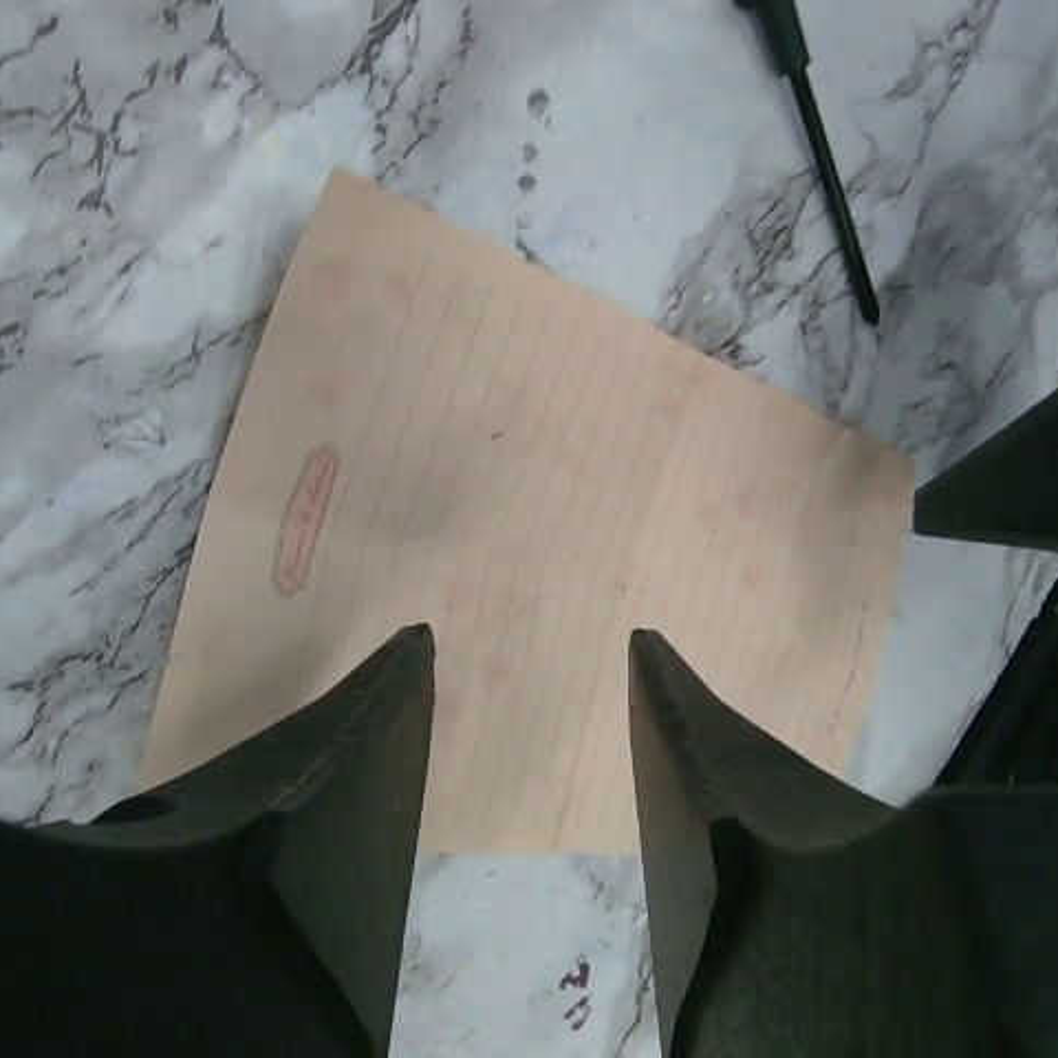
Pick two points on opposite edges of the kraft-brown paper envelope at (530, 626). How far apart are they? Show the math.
True size ≈ 14.5 cm
Edges: (470, 850), (617, 310)
Size in the image = √((617 - 470)² + (850 - 310)²) = 560 px
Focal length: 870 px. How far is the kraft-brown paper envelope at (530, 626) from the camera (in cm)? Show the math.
Depth = focal length × true size / size in the image = 870 × 14.5 / 560 = 22.5 cm
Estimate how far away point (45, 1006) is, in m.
0.045
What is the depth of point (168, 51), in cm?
16.5
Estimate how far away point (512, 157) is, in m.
0.207
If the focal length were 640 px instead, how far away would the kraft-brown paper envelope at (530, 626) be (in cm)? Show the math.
Depth = focal length × true size / size in the image = 640 × 14.5 / 560 = 16.6 cm
